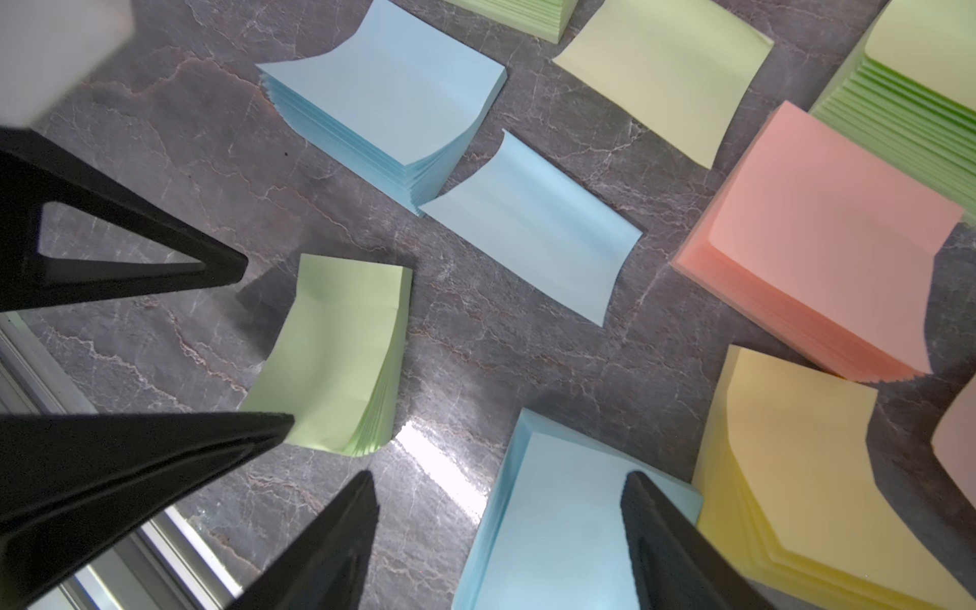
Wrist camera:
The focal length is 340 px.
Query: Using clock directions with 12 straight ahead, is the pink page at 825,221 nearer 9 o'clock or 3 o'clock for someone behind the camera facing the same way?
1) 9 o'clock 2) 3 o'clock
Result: 2
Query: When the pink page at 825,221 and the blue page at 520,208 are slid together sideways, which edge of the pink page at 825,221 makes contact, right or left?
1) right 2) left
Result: 2
